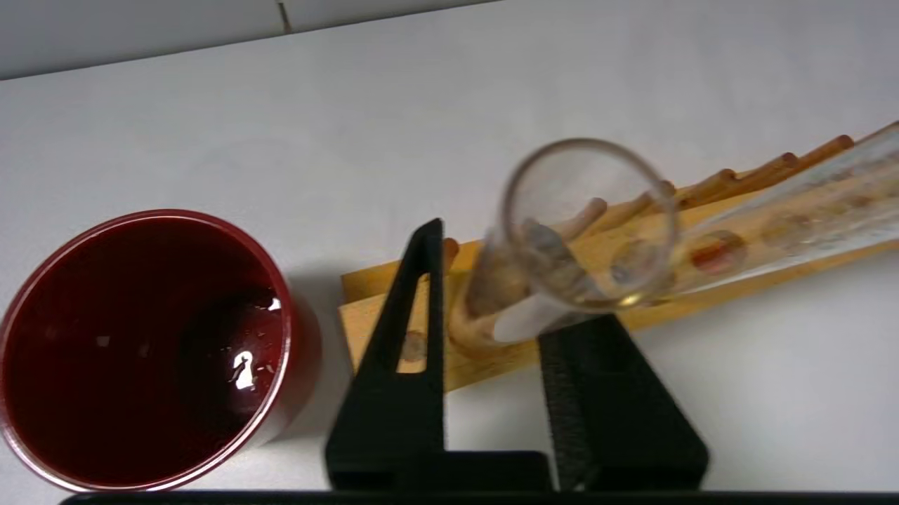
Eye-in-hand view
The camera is 233 millimetres above the tabletop.
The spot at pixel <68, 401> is 81 millimetres above the tabletop.
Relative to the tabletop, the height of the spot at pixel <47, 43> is 17 millimetres.
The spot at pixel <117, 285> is 73 millimetres above the tabletop.
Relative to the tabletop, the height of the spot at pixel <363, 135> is 0 millimetres.
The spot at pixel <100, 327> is 70 millimetres above the tabletop.
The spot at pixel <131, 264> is 76 millimetres above the tabletop.
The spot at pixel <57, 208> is 0 millimetres above the tabletop.
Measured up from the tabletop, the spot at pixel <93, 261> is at 88 millimetres.
